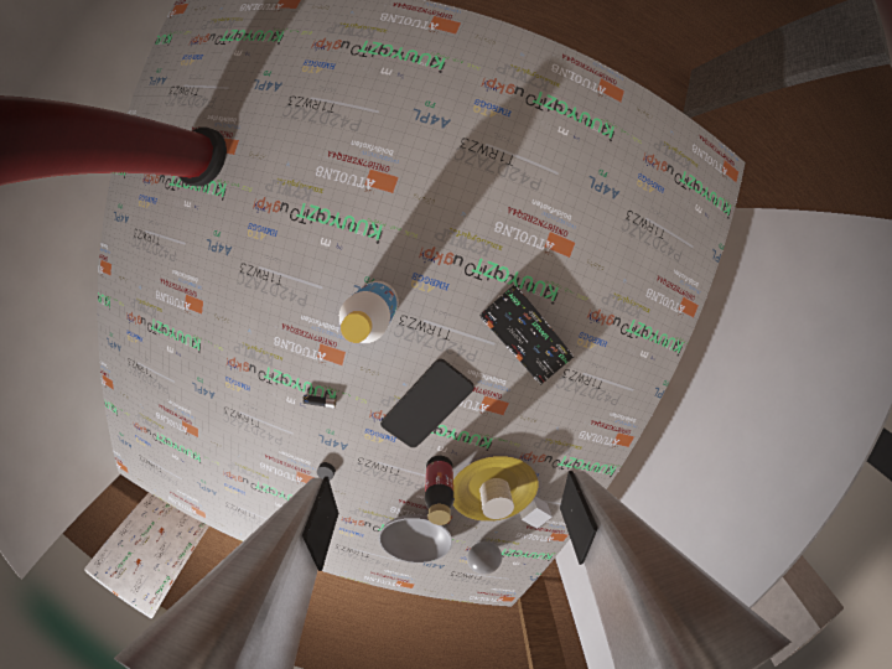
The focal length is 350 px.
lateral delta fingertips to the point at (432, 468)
left 17 millimeters
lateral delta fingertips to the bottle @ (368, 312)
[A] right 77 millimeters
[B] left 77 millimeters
[B]
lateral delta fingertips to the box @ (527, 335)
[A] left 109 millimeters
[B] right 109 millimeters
[B]
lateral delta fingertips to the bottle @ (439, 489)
left 7 millimeters
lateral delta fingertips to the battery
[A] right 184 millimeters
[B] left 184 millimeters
[B]
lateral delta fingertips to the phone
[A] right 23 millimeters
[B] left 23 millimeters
[B]
